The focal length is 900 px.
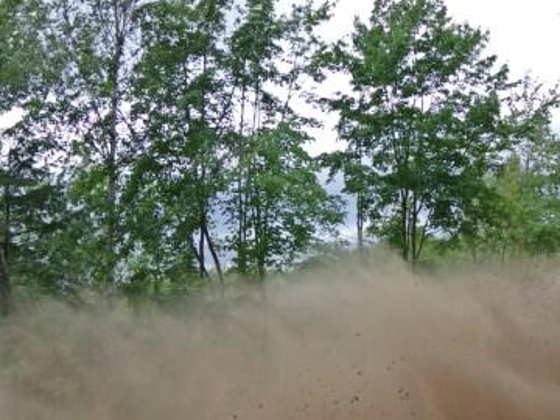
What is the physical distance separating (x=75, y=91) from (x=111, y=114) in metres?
1.27

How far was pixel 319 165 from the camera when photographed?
94.8 feet

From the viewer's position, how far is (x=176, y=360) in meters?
23.4

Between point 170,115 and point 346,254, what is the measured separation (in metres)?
6.93

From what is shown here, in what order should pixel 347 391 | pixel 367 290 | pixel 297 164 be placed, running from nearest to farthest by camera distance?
pixel 347 391 → pixel 367 290 → pixel 297 164

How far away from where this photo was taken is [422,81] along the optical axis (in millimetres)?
29618

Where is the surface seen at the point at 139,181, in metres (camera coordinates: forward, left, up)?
(27.88, 4.33, 0.88)

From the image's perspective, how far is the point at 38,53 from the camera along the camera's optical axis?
25.8m

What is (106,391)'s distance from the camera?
75.3 ft

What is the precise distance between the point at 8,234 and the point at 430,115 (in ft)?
45.8

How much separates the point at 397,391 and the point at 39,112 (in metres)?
17.8

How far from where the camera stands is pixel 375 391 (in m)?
14.4

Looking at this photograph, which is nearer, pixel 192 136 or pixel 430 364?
pixel 430 364

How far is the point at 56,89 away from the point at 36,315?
7175mm

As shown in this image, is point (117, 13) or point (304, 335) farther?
point (117, 13)

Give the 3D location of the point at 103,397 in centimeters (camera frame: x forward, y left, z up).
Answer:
(2286, 449, -478)

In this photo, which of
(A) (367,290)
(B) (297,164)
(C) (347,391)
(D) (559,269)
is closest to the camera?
(C) (347,391)

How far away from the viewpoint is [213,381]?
22301mm

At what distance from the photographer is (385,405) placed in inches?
552

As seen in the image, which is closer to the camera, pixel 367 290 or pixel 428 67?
pixel 367 290

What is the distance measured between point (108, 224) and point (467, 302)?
44.3ft

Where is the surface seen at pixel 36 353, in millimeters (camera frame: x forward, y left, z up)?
(23618, 6363, -3775)

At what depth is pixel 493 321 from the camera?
16955mm
